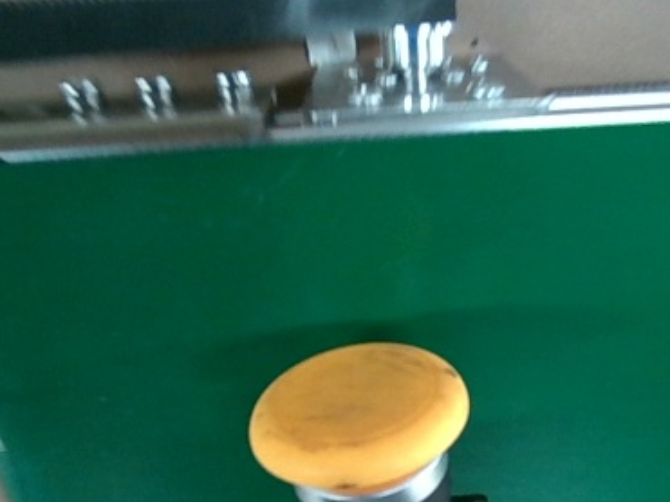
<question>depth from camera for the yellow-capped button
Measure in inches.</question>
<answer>4.9 inches</answer>
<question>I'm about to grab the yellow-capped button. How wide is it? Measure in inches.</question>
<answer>1.5 inches</answer>
